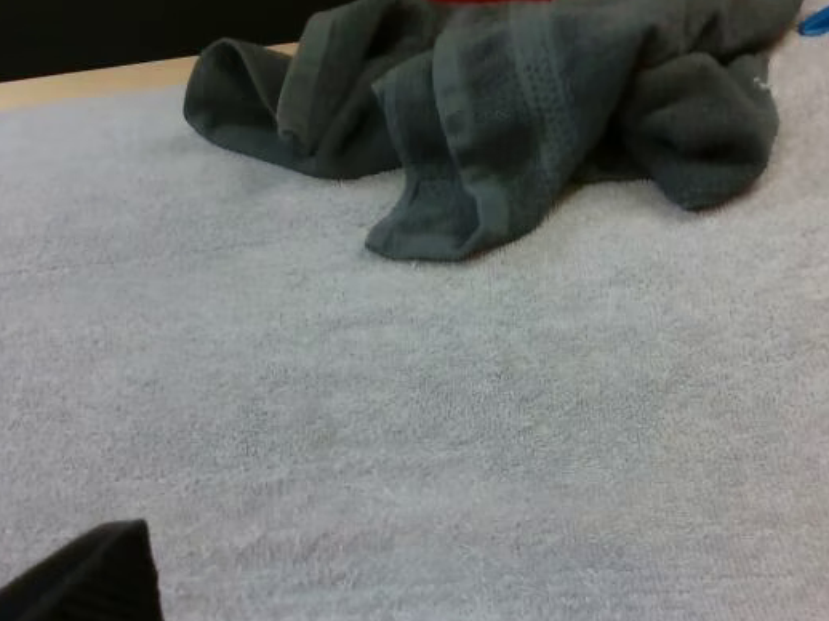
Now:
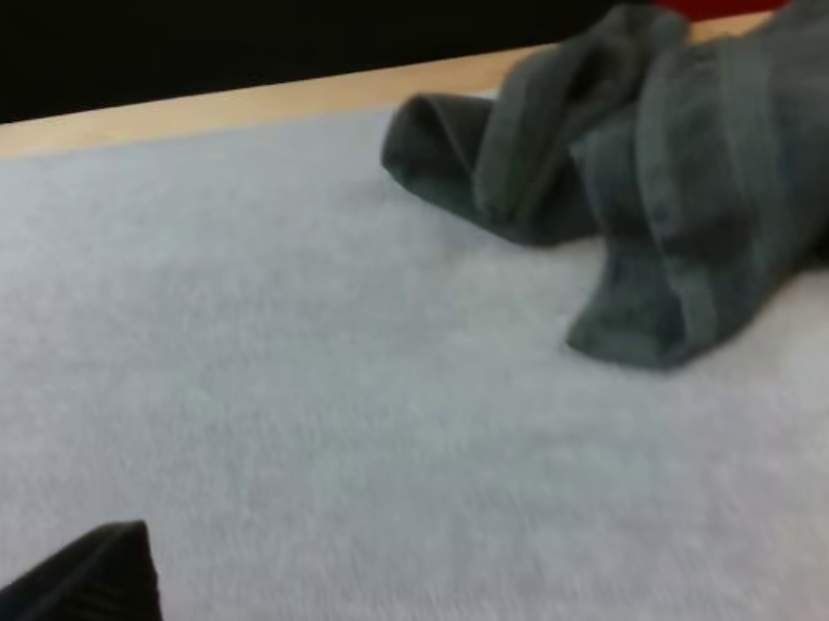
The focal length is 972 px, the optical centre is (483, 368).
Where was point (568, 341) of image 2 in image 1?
[369, 246]
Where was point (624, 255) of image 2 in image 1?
[423, 179]
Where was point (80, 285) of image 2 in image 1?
out of view
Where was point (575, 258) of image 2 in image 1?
[375, 185]
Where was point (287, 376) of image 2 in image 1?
[71, 296]
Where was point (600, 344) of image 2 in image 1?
[400, 246]
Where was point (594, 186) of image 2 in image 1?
[393, 116]
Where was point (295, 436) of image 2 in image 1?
[76, 343]
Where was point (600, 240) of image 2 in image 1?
[400, 173]
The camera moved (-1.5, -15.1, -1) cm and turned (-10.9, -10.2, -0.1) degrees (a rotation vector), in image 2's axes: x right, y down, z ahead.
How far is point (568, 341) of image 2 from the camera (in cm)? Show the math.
Match in image 1: (369, 246)
Lens distortion: small
Corrected for the turn = (369, 246) rotated by (10.9, 10.2, 0.1) degrees = (542, 52)
Shift in y = 52 - 341 = -289 px
Pixels from centre = 52 - 368 = -316 px
Depth = (focal length · move down - pixels from centre · move ahead) / shift = (972 · (-15.1) - (-316) · (-1)) / (-289) = (-14677.2 - 316) / (-289) = -14993.2 / (-289) = 51.9 cm
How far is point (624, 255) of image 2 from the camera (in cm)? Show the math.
Match in image 1: (423, 179)
Lens distortion: small
Corrected for the turn = (423, 179) rotated by (10.9, 10.2, 0.1) degrees = (599, -25)
Shift in y = -25 - 255 = -280 px
Pixels from centre = -25 - 368 = -393 px
Depth = (focal length · move down - pixels from centre · move ahead) / shift = (972 · (-15.1) - (-393) · (-1)) / (-280) = (-14677.2 - 393) / (-280) = -15070.2 / (-280) = 53.8 cm
